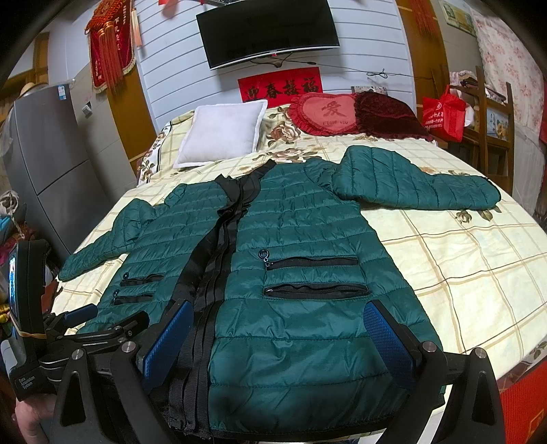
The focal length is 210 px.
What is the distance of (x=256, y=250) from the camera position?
277 millimetres

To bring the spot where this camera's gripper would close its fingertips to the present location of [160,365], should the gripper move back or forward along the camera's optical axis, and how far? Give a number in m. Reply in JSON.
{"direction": "back", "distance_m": 0.066}

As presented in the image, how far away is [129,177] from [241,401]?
1.746 meters

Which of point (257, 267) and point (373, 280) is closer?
point (373, 280)

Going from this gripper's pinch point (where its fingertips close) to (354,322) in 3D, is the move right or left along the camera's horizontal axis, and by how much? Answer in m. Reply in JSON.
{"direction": "right", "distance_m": 0.068}

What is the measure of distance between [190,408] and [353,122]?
123.2 cm

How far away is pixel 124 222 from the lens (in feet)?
1.388

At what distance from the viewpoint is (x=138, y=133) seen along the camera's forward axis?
1090 millimetres

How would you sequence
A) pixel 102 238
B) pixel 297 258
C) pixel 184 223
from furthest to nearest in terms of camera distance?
pixel 102 238 > pixel 184 223 > pixel 297 258

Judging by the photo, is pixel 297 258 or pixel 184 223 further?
pixel 184 223

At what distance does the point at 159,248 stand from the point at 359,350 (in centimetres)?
34.4

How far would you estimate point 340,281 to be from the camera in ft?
0.713

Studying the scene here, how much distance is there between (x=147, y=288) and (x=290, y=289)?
8.01 inches

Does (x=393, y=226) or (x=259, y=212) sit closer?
(x=393, y=226)

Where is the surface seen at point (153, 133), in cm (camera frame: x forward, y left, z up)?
(110.8, 82.0, 73.1)

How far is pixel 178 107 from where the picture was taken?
1.041 metres

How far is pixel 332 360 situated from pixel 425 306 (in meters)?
0.130

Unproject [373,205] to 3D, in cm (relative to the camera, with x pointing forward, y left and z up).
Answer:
(35.4, -18.0, 6.8)

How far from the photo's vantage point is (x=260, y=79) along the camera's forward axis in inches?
37.80

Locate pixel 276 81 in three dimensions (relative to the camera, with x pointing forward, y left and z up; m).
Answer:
(0.970, -0.005, 0.937)

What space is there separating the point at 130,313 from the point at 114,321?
3.7 cm

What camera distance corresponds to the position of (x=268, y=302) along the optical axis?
0.206 m

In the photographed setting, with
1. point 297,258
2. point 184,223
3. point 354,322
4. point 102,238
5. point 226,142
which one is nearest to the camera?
point 354,322

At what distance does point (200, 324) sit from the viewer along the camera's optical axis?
0.632 ft

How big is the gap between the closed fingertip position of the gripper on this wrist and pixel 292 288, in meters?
0.093

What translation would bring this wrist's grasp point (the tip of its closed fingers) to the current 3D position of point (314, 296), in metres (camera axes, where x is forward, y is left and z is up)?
(0.075, -0.037, -0.018)

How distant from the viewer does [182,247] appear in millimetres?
317
